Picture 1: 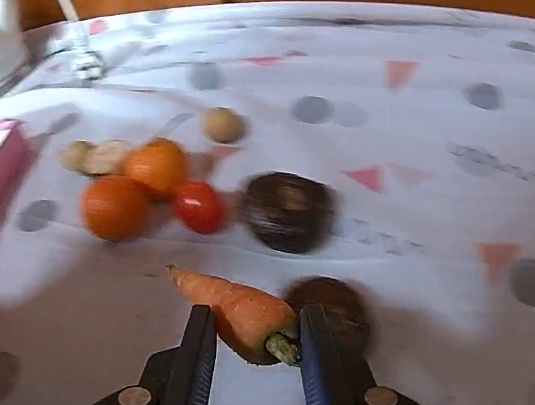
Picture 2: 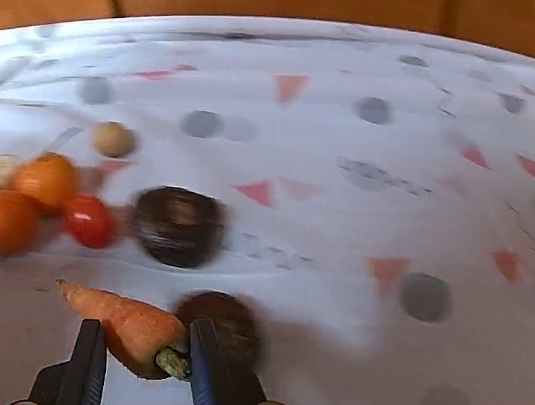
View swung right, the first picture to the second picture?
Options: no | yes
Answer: yes
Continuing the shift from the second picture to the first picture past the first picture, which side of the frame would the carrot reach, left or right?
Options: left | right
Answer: right
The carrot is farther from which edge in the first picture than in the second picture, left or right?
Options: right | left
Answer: left
